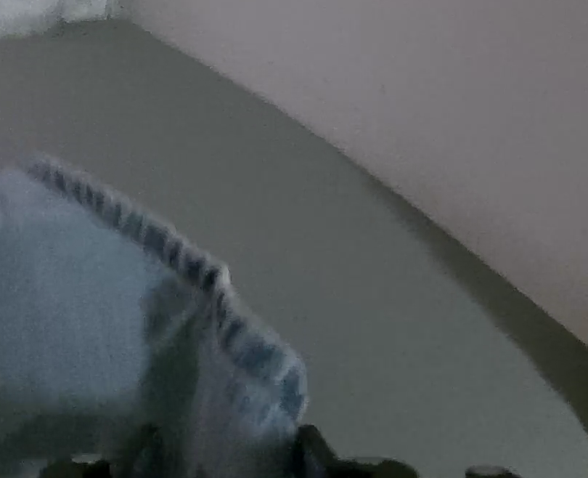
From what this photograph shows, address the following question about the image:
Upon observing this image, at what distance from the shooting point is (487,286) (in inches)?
15.80

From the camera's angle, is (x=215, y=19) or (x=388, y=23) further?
(x=215, y=19)

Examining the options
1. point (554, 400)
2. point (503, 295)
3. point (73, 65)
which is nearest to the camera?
point (554, 400)

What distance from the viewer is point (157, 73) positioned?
546 mm

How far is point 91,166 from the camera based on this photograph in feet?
1.212

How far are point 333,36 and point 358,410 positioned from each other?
330 millimetres

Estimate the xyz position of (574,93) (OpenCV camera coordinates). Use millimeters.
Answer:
(204, -109, 345)

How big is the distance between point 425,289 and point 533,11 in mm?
220

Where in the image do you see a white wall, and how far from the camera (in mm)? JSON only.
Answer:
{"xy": [476, 17], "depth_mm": 372}

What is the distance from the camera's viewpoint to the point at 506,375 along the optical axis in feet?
1.064

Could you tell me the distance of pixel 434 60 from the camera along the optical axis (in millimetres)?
408

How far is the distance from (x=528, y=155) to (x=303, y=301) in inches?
8.32

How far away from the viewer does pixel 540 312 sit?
0.401 m

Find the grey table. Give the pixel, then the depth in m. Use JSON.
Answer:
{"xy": [367, 250], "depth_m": 0.386}

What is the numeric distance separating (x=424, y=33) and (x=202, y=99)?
8.82 inches

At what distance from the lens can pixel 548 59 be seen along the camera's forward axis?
1.140 feet

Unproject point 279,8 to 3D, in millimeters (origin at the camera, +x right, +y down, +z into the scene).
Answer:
(-10, -221, 484)

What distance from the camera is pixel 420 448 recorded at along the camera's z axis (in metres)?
0.256

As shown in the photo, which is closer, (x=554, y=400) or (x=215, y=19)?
(x=554, y=400)

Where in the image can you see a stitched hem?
(164, 250)
